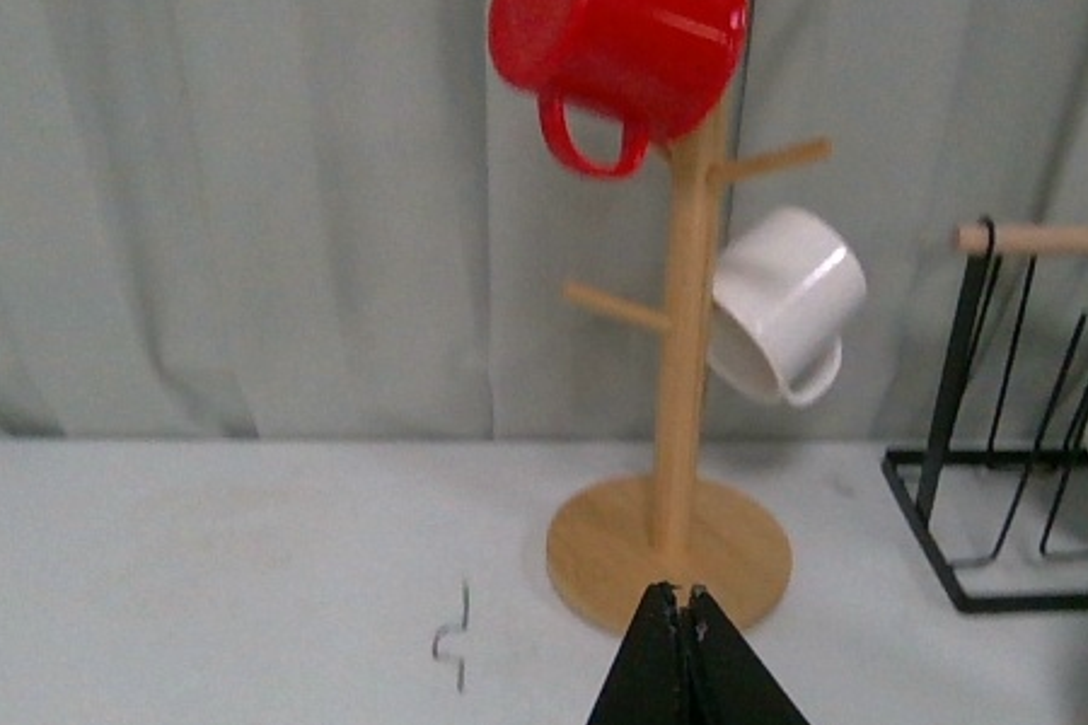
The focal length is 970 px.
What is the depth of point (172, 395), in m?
0.580
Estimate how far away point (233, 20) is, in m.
0.436
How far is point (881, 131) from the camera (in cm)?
47.3
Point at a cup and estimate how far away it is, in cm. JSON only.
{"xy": [615, 18], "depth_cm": 31.9}
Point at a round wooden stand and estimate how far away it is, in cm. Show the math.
Location: (605, 557)
Edges: (550, 557), (789, 548)
Size in the image = √((789 - 550)² + (557 - 548)²) = 239 px
True size ≈ 12.5 cm
Distance from the camera = focal length × true size / size in the image = 970 × 12.5 / 239 = 50.7 cm
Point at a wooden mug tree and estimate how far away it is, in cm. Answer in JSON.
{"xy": [670, 525], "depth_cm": 48.7}
